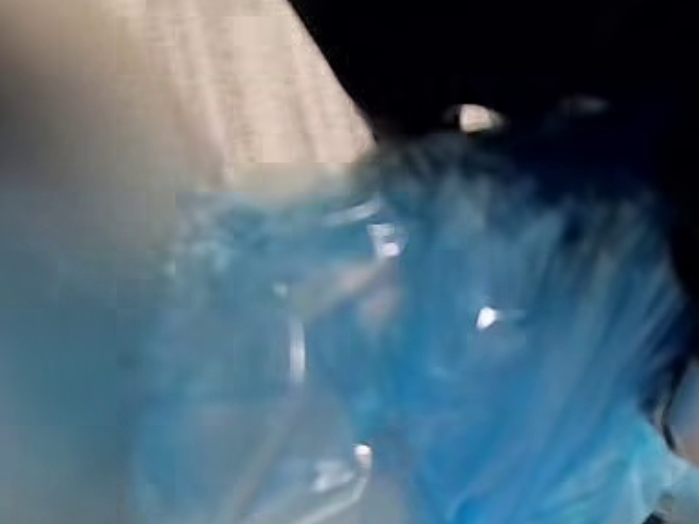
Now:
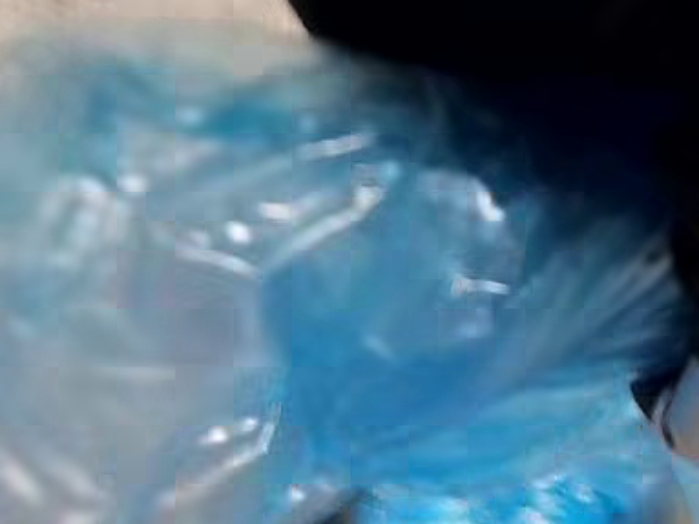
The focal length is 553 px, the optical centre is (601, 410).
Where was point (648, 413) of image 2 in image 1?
on the gripper
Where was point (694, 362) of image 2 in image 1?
on the gripper
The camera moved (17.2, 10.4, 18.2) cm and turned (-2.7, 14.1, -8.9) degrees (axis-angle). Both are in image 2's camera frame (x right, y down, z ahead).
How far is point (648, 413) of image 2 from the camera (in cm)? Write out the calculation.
Same point in image 1: it moves with the camera, so can't triangulate
Depth ≈ 10.6 cm
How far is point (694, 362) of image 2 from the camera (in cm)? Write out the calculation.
Same point in image 1: it moves with the camera, so can't triangulate
Depth ≈ 9.3 cm
